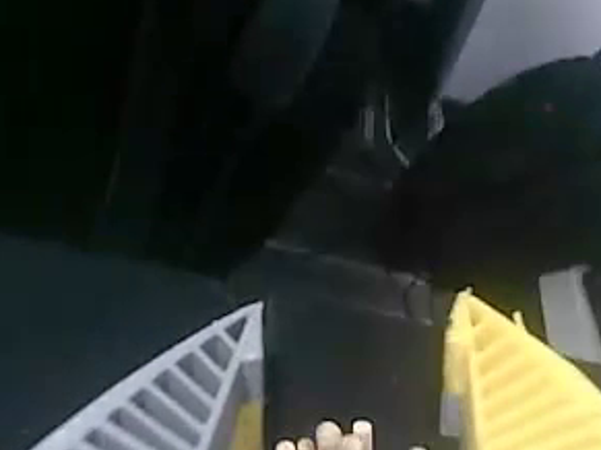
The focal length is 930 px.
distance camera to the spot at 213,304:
48.6 cm
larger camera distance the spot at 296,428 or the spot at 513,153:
the spot at 513,153
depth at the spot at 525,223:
136.0 cm
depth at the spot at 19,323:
45.2 cm
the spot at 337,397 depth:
47.8 cm
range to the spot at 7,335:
44.6 cm
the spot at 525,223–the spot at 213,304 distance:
95.3 cm
